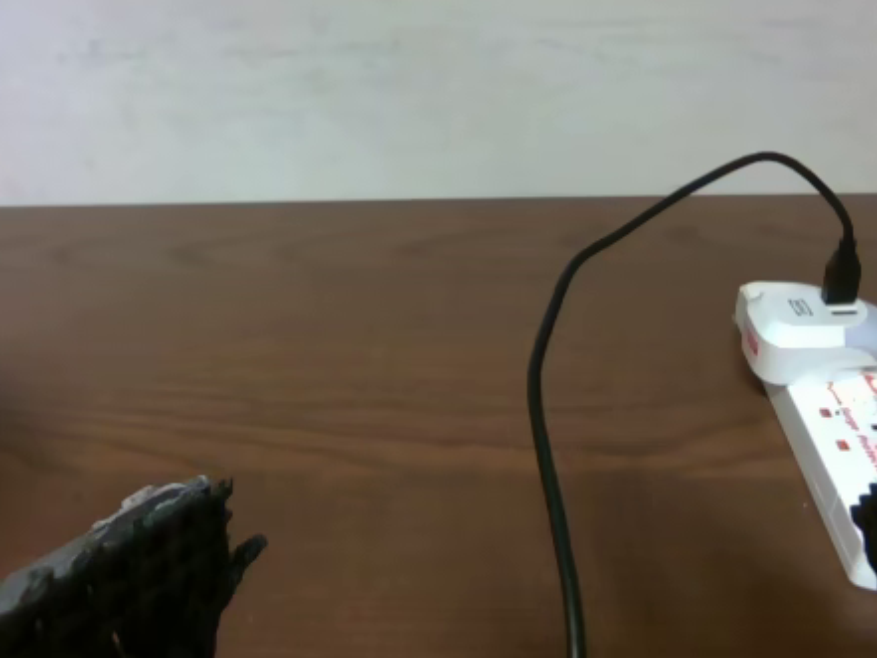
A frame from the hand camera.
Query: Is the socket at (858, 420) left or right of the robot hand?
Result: Hmm, right.
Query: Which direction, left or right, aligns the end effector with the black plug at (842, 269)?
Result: I'd say right.
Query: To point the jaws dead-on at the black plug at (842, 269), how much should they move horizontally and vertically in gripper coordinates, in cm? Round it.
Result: You'd move 16 centimeters right and 5 centimeters down.
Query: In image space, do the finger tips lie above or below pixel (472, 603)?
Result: In the shot, the finger tips are above pixel (472, 603).
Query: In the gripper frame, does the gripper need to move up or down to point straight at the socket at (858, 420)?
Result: Move down.
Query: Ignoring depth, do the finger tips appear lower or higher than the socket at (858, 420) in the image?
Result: In the image, the finger tips appear lower than the socket at (858, 420).
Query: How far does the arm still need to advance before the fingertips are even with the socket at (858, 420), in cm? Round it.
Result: 19 centimeters or so.
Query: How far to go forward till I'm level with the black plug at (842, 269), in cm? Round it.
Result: Something like 24 centimeters.
